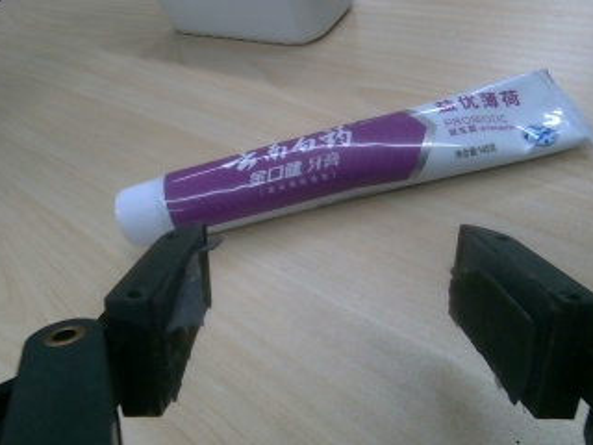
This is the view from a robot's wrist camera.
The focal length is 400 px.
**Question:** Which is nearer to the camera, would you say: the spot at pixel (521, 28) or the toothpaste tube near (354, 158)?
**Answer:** The toothpaste tube near (354, 158).

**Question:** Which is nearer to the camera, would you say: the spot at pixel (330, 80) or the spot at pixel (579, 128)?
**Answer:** The spot at pixel (579, 128).

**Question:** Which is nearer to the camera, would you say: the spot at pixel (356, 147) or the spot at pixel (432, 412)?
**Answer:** The spot at pixel (432, 412).

